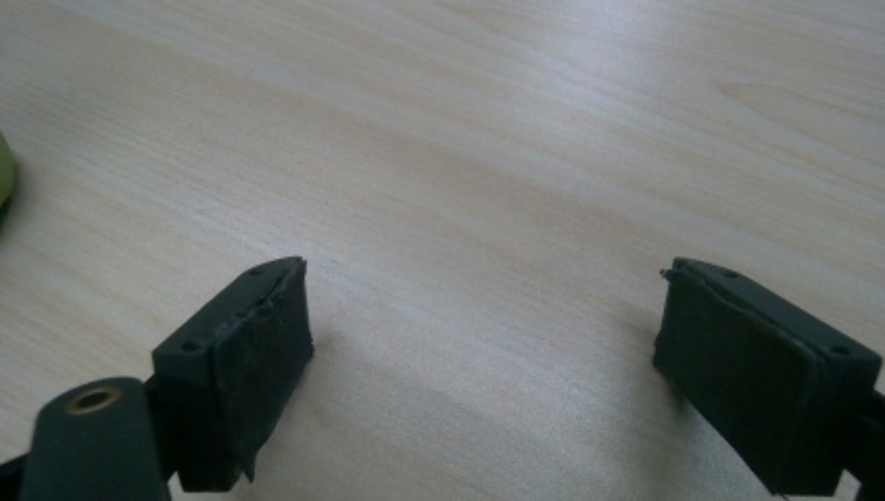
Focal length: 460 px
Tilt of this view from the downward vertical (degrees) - 29 degrees
